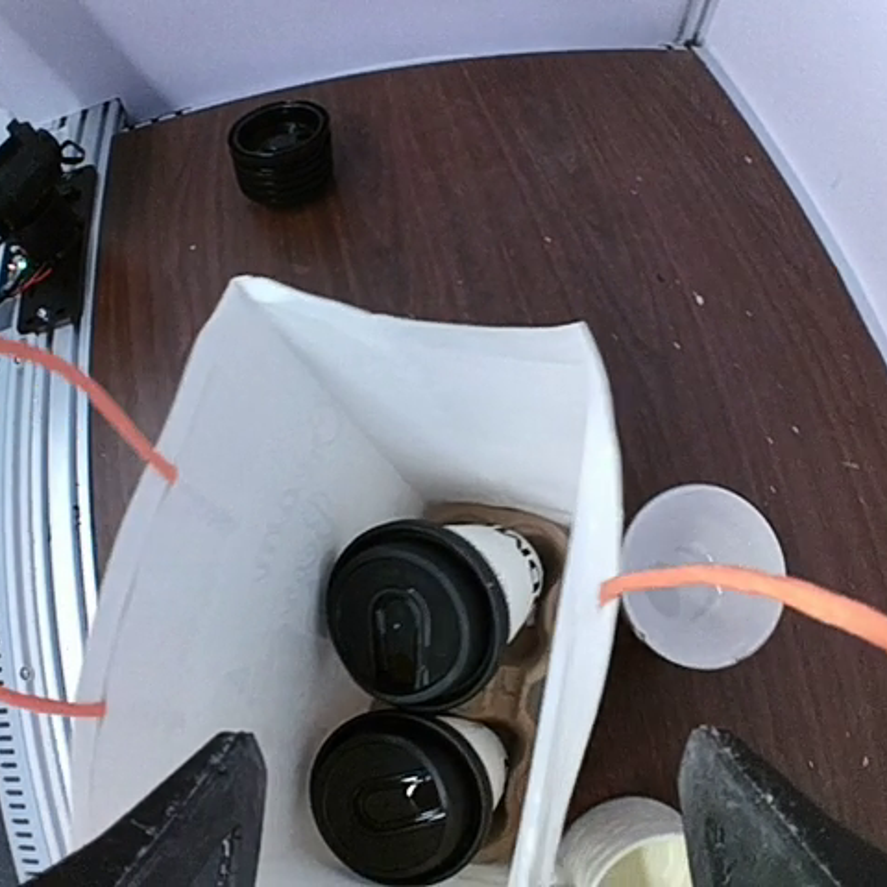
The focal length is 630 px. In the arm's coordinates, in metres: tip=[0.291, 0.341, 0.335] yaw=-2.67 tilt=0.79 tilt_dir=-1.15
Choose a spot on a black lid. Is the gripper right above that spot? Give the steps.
Black lid: pixel (401, 799)
Where the gripper would land: (445, 702)
Gap right in the picture: about -0.020 m
Gap up in the picture: about -0.032 m
Picture right, in the arm's axes = (cos(yaw), sin(yaw)) = (cos(-2.67), sin(-2.67)) = (-0.891, -0.454)
Picture up, in the arm's axes = (-sin(yaw), cos(yaw)) = (0.454, -0.891)
Move = gap right * picture right + gap up * picture up = -0.020 * (-0.891, -0.454) + (-0.032) * (0.454, -0.891) = (0.003, 0.038) m
Target = tip + move = (0.291, 0.341) + (0.003, 0.038) = (0.294, 0.379) m
Distance to move = sqrt(0.003^2 + 0.038^2) = 0.038 m
Lined up (within 0.02 m)? 0.038 >= 0.02, so no
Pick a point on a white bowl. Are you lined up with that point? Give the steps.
White bowl: pixel (701, 627)
Where the gripper would land: (445, 702)
Gap right in the picture: about 0.172 m
Gap up in the picture: about 0.042 m
Picture right, in the arm's axes = (cos(yaw), sin(yaw)) = (cos(-2.67), sin(-2.67)) = (-0.891, -0.454)
Picture up, in the arm's axes = (-sin(yaw), cos(yaw)) = (0.454, -0.891)
Move = gap right * picture right + gap up * picture up = 0.172 * (-0.891, -0.454) + 0.042 * (0.454, -0.891) = (-0.134, -0.116) m
Target = tip + move = (0.291, 0.341) + (-0.134, -0.116) = (0.157, 0.225) m
Distance to move = sqrt((-0.134)^2 + (-0.116)^2) = 0.177 m
Lined up (within 0.02 m)? 0.177 >= 0.02, so no
